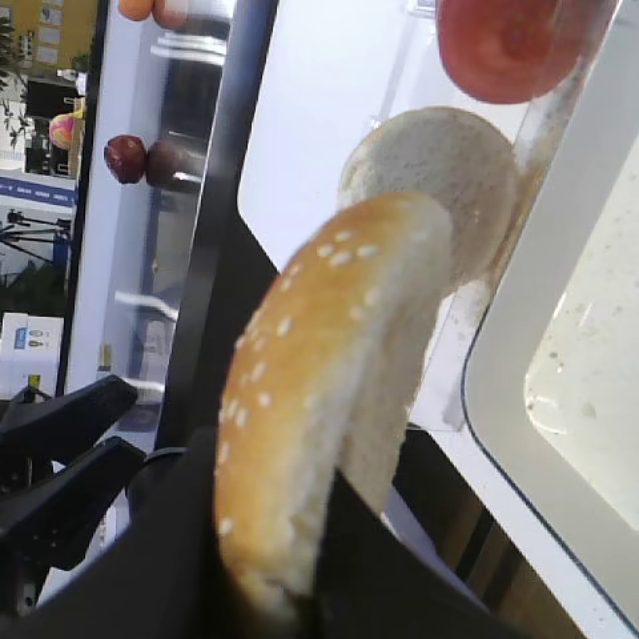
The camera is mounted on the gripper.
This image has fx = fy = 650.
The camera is 0.201 metres above the work surface.
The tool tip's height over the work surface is 0.157 metres.
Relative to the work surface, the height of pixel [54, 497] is 0.177 metres.
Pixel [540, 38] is 0.018 metres above the work surface.
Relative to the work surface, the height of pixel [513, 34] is 0.025 metres.
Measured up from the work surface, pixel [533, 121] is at 0.000 metres.
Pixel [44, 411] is 0.182 metres above the work surface.
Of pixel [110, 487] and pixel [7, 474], pixel [7, 474] is higher.
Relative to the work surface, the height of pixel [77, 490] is 0.166 metres.
